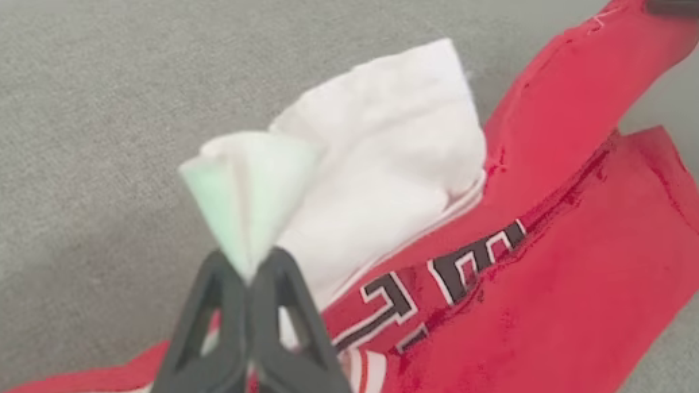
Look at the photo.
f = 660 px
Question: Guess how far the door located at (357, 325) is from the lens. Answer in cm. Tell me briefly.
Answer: I'd need a view that shows the door, and this one doesn't.

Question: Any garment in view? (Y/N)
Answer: Y.

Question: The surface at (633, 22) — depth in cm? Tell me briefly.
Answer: 38.5cm.

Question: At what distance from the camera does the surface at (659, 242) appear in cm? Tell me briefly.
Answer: It's about 41.6cm away.

